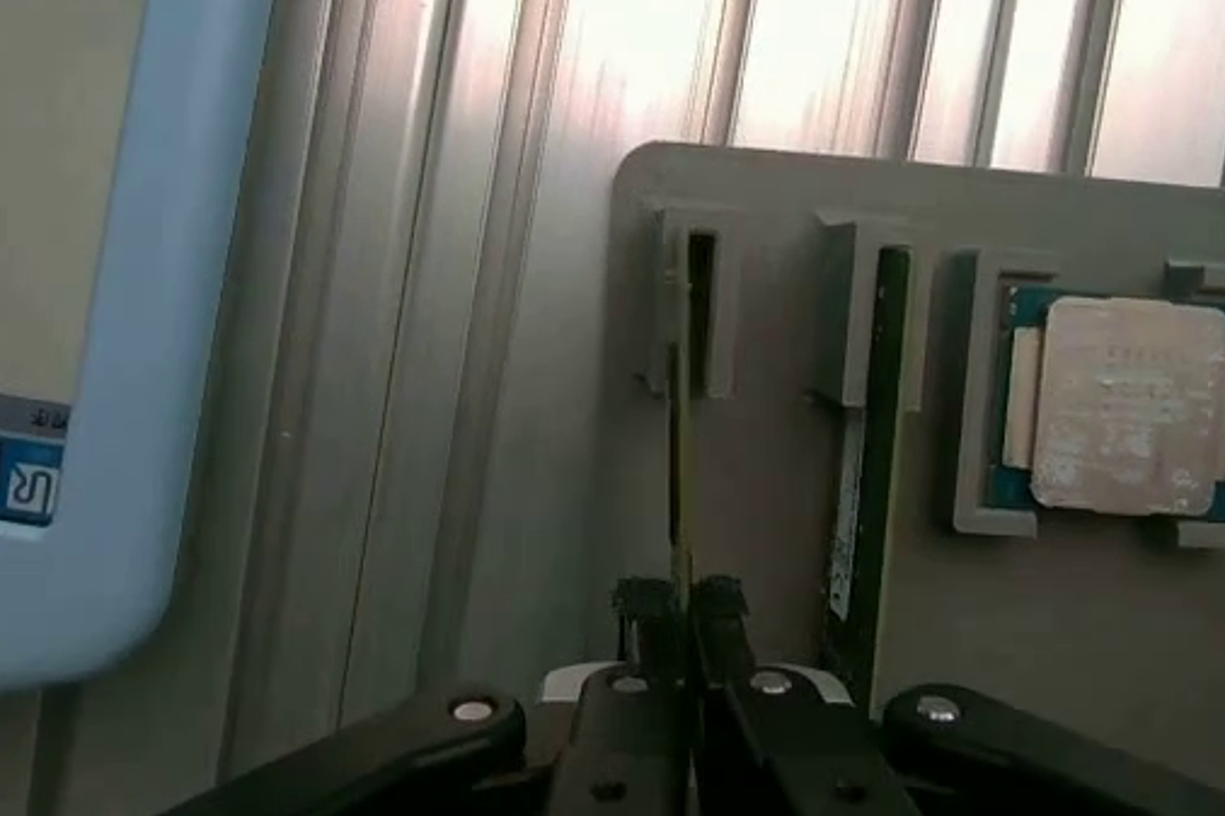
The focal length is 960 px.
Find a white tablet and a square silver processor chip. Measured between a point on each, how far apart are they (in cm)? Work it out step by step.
White tablet: pixel (216, 185), depth ≈ 16.9 cm
Square silver processor chip: pixel (1129, 408), depth ≈ 18.9 cm
Gap across the image ≈ 17.8 cm
Depth gap = 18.9 − 16.9 = 2.0 cm
Total distance = √(gap across the image² + depth gap²) = √(17.8² + 2.0²) = 17.9 cm
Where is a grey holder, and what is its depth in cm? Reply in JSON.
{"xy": [1064, 669], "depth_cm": 20.4}
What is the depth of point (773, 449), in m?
0.201
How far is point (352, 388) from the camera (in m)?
0.204
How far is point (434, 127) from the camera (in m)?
0.204
